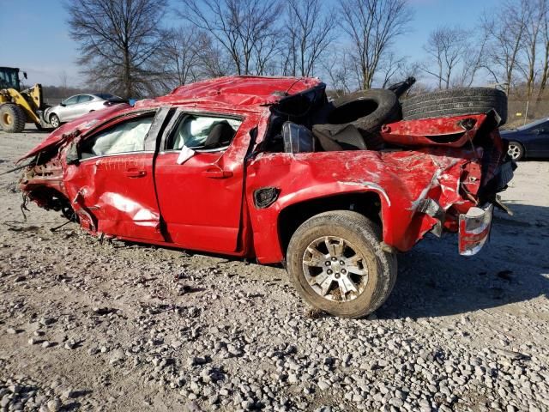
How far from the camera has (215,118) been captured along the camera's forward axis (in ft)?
12.0

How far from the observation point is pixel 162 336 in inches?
111

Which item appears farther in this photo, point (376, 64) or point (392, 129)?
point (376, 64)

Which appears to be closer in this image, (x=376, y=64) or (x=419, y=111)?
(x=419, y=111)

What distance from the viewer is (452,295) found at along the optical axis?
3.51 metres

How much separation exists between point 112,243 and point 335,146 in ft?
9.29

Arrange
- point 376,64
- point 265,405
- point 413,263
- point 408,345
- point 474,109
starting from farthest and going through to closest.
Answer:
point 376,64, point 413,263, point 474,109, point 408,345, point 265,405

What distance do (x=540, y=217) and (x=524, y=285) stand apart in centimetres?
254

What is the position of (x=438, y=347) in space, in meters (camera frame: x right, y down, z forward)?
(1.08, 0.93, 2.74)

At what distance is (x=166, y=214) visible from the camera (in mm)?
3756

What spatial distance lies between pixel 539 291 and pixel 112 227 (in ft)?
12.9

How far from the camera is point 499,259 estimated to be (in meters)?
4.21

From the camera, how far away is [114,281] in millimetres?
3723

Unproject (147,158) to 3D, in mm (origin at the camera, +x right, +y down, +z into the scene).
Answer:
(-1129, -425, 3734)

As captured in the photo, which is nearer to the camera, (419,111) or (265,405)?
(265,405)

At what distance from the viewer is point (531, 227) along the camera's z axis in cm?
524

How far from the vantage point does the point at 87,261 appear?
4203 millimetres

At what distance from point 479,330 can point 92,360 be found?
260 centimetres

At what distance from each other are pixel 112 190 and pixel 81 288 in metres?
0.98

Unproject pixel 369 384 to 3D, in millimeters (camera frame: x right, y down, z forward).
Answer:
(536, 1011, 2365)

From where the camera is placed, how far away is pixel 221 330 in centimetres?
292

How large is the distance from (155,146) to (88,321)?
1.57m

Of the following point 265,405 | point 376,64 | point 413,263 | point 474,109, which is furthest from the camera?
point 376,64
